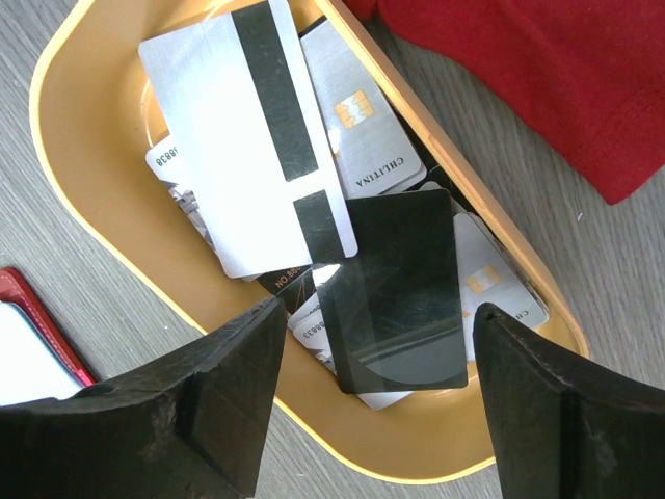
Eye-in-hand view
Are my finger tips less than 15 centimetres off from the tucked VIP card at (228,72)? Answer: yes
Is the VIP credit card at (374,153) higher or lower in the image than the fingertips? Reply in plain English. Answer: In the image, the VIP credit card at (374,153) appears higher than the fingertips.
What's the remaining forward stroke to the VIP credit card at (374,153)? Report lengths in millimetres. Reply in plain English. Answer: The gripper's remaining advance to be level with the VIP credit card at (374,153) is 39 millimetres.
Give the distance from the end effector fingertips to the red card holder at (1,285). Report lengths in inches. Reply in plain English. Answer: From the fingertips, the distance to the red card holder at (1,285) comes to 7.2 inches.
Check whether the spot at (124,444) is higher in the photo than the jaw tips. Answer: No.
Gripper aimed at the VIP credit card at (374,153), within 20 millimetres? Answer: no
